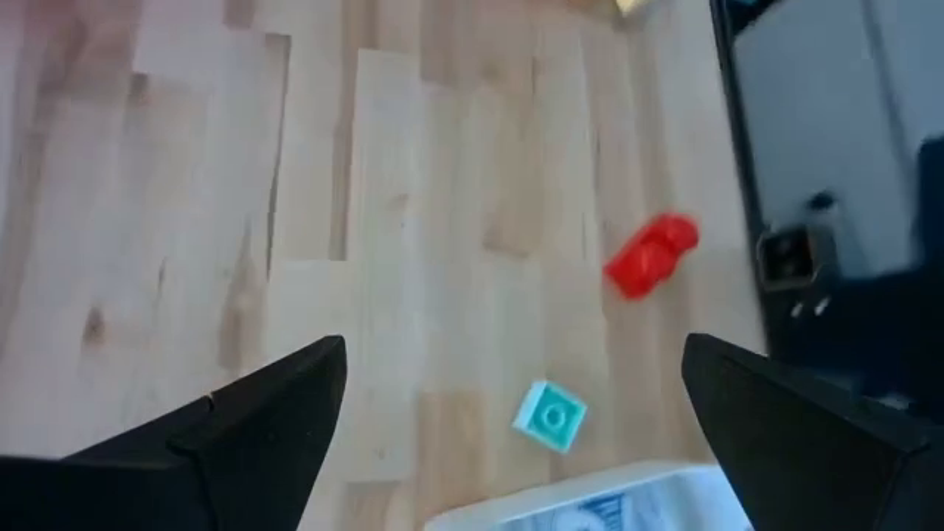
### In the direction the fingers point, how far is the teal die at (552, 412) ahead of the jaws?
0.148 m.

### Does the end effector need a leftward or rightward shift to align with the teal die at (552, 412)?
Right.

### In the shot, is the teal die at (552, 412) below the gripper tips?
Yes.

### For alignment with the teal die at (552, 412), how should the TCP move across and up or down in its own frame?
Right 0.036 m, then down 0.126 m.

